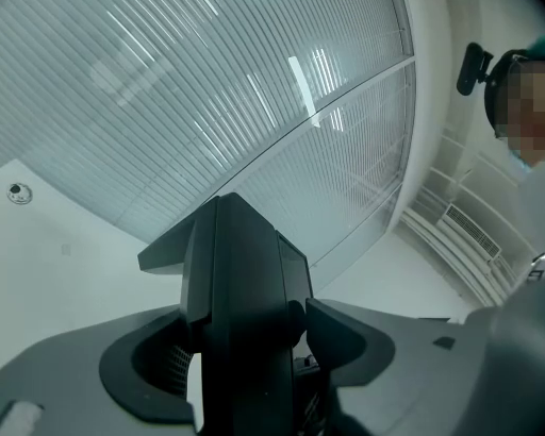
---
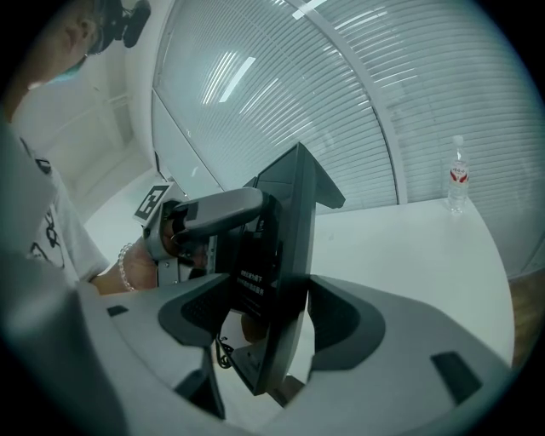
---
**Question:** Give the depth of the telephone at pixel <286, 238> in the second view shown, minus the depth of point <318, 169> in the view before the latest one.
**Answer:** -61.0 cm.

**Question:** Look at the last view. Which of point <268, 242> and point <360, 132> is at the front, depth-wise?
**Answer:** Point <268, 242>.

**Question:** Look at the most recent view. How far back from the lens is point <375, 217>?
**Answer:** About 42.5 cm.

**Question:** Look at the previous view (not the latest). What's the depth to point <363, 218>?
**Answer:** About 136.3 cm.

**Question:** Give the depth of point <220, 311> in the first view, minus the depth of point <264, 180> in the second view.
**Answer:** -6.9 cm.

